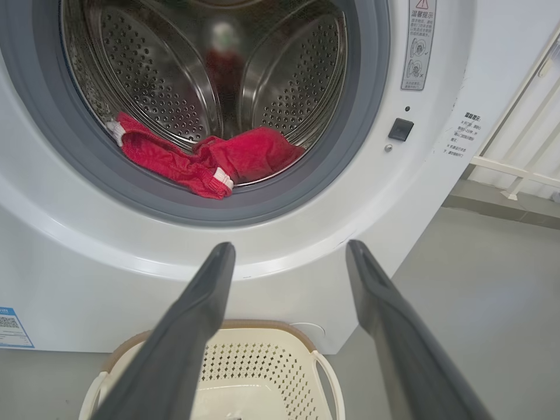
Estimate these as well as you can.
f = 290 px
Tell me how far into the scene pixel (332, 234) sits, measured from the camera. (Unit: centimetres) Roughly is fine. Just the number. 37
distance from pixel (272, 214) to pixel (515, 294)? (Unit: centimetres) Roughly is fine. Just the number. 95
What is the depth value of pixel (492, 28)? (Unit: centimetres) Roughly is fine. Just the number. 23
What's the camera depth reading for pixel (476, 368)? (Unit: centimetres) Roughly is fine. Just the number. 62
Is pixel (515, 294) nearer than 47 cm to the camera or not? no
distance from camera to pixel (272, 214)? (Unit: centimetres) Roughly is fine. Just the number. 35
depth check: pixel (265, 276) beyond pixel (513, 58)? yes
